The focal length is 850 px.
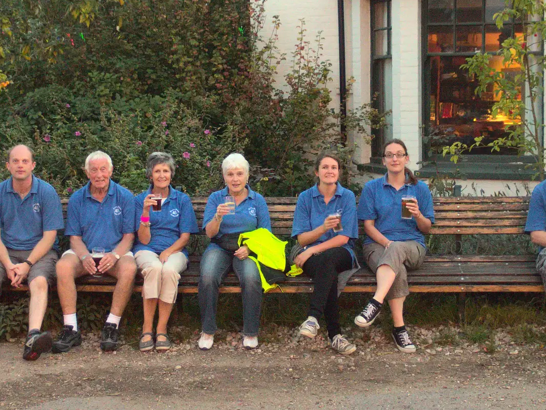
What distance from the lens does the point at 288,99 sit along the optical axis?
10.0m

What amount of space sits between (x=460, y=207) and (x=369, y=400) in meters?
2.14

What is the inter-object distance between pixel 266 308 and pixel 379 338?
907mm

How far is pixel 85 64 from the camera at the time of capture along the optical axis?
10697 mm

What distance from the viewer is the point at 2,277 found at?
5904 millimetres

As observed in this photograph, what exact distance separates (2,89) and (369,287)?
216 inches

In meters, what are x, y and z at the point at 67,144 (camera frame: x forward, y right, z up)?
(8.46, -2.03, 0.59)

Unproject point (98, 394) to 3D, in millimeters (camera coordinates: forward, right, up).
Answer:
(4980, -1007, -1095)

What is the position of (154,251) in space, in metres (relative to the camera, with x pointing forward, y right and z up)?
(6.13, -0.85, -0.33)

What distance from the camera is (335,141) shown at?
10.4 metres

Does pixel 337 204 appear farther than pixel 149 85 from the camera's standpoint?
No

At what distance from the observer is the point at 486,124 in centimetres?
968

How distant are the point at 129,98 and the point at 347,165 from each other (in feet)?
8.93

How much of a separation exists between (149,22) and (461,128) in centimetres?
405

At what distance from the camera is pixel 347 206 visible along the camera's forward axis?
19.8 ft

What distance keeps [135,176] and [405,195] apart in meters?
2.57

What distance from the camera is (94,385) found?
16.9ft

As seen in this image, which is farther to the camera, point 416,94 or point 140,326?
point 416,94

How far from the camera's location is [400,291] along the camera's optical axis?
228 inches

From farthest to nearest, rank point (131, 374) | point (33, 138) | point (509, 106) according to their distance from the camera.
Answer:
point (33, 138), point (509, 106), point (131, 374)

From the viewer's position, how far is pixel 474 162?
31.7 feet

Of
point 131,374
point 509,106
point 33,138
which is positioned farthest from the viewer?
point 33,138

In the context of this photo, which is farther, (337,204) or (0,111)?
(0,111)
